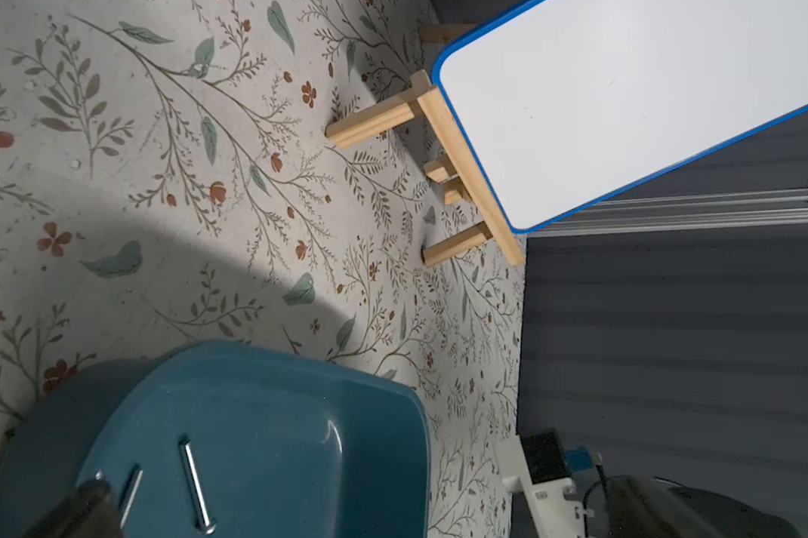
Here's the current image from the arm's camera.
Operator: so is the easel near x=423, y=99 left of the tool tip or what
Write 1 for yes and 0 for no.
Robot: 0
Operator: Based on the wrist camera, what up or down move of the end effector aligns it with the easel near x=423, y=99?
Robot: 5 mm up
